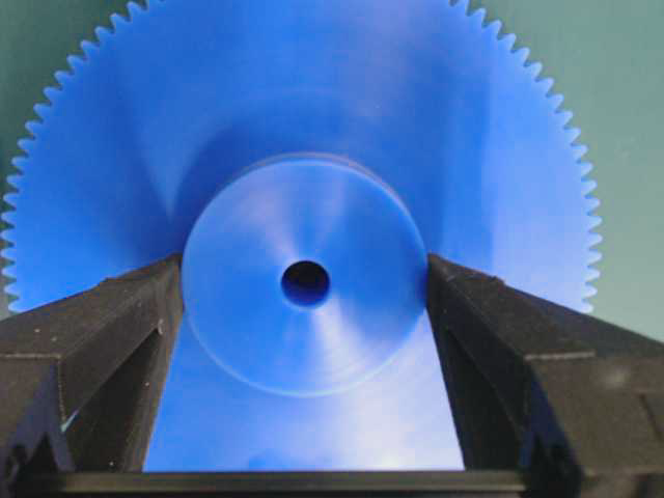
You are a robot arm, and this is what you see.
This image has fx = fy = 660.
What is the depth value of the surface at (x=596, y=73), in centimeters? Digits only.

16.6

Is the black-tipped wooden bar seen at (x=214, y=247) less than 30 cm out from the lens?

Not in view.

The gear seen at (x=312, y=114) is how far from the camera, in centimeters? Digits only.

16.4

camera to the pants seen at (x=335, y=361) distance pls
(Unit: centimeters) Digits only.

No pants in view.

